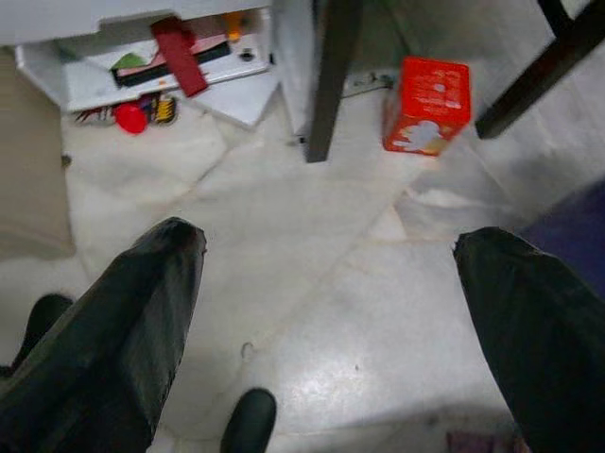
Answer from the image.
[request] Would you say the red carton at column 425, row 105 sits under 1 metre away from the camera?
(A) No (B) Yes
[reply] B
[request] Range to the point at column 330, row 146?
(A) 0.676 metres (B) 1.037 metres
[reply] A
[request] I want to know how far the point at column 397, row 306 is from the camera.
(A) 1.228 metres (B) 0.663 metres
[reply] B
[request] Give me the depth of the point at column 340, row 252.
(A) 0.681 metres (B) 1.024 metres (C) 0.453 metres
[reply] A
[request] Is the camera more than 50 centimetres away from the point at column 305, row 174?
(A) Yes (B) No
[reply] A
